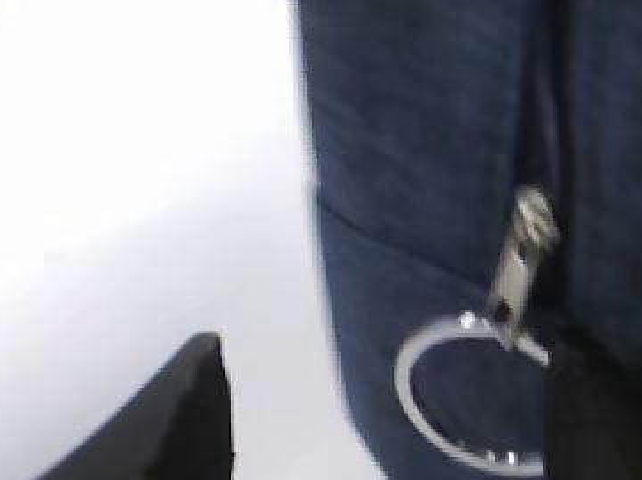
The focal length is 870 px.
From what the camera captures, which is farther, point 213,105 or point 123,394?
point 213,105

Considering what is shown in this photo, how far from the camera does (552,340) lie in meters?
0.114

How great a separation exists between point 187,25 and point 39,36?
0.298 ft

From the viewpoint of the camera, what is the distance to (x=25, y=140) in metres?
0.401

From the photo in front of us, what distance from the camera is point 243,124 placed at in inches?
14.67

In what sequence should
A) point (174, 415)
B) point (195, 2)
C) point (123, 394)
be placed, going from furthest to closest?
point (195, 2) → point (123, 394) → point (174, 415)

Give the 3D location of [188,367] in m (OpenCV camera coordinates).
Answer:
(-0.016, 0.016, 0.110)

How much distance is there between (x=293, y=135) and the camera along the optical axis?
1.173ft

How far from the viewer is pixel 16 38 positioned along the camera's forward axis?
0.506 meters

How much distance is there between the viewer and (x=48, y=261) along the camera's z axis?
1.062 feet

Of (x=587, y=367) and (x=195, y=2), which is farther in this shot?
(x=195, y=2)

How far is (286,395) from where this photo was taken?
247 millimetres

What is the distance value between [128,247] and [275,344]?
0.276 ft

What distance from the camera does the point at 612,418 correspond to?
92 mm

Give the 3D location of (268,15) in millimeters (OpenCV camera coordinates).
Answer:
(-28, -120, 462)

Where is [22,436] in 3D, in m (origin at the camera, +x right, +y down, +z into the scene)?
(-0.084, 0.055, 0.258)

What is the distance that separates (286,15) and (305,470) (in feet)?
0.959

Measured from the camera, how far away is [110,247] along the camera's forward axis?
1.058 feet

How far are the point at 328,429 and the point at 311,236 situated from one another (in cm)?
8.5

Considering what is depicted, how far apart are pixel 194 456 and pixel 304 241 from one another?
198 millimetres

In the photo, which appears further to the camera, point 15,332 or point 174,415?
point 15,332

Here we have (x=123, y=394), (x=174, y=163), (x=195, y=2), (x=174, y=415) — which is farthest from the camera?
(x=195, y=2)

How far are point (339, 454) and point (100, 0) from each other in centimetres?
38.4
